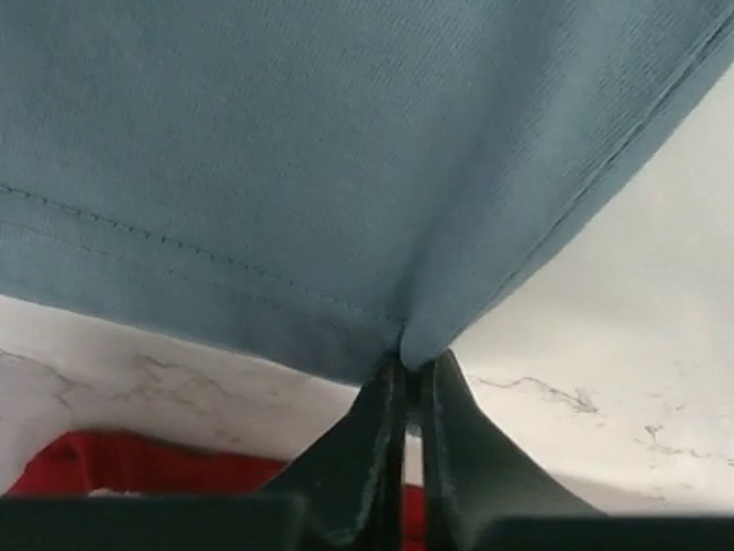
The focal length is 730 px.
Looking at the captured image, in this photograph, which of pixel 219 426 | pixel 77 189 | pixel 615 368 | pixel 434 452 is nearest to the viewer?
pixel 434 452

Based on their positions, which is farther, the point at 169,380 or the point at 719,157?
the point at 169,380

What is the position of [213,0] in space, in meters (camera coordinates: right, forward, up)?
(-0.020, 0.098, 0.036)

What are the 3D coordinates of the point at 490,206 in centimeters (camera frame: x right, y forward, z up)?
(2.0, 11.7, 1.1)

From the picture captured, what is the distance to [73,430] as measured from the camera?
0.177 meters

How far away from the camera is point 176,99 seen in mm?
110

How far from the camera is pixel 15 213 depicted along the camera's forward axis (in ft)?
0.419

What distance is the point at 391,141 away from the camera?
0.369 feet

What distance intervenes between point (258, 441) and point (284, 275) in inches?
2.30

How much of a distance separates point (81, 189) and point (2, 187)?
0.041ft

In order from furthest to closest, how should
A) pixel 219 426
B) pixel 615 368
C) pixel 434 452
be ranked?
pixel 219 426 → pixel 615 368 → pixel 434 452

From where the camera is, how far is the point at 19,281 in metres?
0.137

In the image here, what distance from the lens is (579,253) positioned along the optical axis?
126 millimetres

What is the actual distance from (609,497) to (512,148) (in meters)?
0.120

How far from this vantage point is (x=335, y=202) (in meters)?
0.122

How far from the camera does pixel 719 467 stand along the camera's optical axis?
0.580 ft

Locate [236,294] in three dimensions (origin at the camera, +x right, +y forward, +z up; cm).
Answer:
(-2.4, 13.9, -0.3)

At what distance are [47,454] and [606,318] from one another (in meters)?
0.129

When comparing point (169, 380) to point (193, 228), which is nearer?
point (193, 228)

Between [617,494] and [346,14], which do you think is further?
[617,494]

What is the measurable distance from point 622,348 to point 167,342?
9.2 cm

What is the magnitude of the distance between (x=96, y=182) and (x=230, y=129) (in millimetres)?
26

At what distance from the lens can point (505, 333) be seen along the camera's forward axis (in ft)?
0.468
